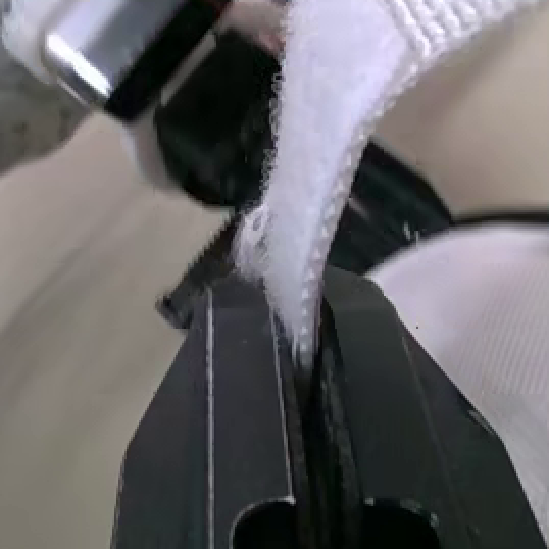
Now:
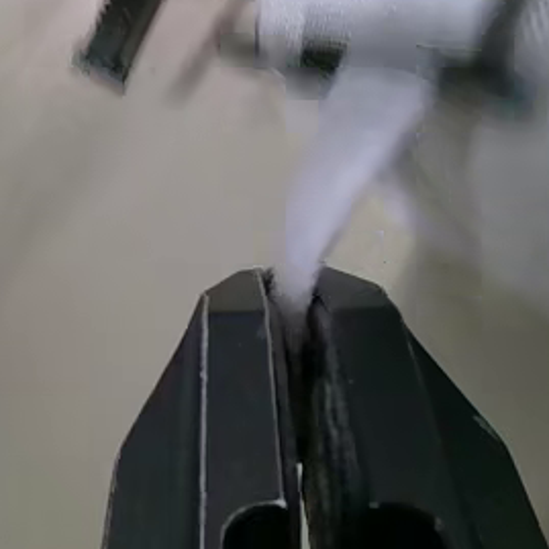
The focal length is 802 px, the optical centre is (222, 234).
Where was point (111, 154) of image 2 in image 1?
hidden
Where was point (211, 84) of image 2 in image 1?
hidden
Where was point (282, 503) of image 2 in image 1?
on the gripper
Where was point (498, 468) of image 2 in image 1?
on the gripper
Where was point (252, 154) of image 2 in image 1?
hidden
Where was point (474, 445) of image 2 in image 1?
on the gripper
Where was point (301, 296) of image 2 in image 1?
on the gripper
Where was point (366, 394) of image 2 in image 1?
on the gripper
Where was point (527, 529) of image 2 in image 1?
on the gripper
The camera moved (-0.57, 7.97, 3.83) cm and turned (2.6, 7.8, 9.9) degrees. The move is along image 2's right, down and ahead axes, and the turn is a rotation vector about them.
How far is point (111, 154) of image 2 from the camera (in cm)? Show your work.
Match in image 1: hidden, so can't triangulate
Estimated depth ≈ 24.0 cm
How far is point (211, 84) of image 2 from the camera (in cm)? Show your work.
Match in image 1: hidden, so can't triangulate
Estimated depth ≈ 22.4 cm
